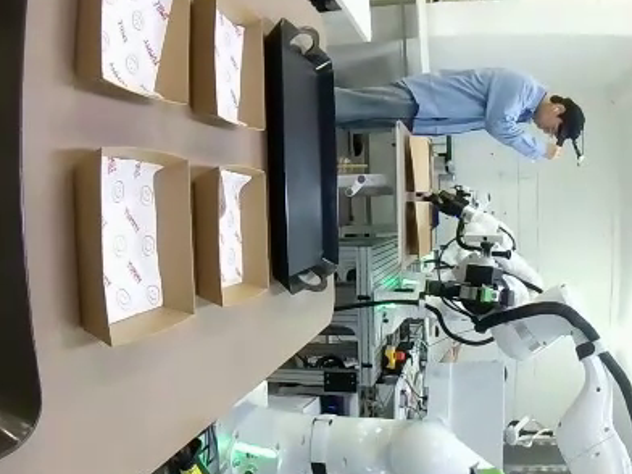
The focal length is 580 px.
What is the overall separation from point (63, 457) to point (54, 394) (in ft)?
0.157

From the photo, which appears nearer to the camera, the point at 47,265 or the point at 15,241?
the point at 15,241

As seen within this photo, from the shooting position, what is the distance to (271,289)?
79.8 centimetres

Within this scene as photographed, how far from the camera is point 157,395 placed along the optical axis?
50.4cm

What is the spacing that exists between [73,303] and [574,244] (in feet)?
16.047

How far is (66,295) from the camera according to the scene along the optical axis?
1.292 feet

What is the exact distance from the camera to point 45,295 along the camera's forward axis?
371mm

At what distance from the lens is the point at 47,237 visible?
0.377 m

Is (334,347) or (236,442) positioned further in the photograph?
(334,347)

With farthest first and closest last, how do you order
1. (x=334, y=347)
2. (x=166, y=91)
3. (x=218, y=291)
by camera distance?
(x=334, y=347) → (x=218, y=291) → (x=166, y=91)

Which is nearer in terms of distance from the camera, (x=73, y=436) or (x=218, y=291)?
(x=73, y=436)

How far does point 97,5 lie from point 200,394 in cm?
39.1

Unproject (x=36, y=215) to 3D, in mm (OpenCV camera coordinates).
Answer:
(-189, -18, 364)

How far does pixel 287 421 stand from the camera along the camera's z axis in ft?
3.224

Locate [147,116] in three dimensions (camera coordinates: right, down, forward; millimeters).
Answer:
(-150, -109, 503)

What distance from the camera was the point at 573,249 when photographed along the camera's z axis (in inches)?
184.11

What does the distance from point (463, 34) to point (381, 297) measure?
114.28 inches

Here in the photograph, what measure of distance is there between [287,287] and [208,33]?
1.223 feet

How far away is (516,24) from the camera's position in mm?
4311

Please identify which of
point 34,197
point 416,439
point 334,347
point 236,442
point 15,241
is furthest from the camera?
point 334,347

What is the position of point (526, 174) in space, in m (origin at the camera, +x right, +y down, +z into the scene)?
(1.789, -0.556, 4.763)

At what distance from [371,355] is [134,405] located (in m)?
2.019

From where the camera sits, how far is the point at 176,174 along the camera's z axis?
51.0 cm
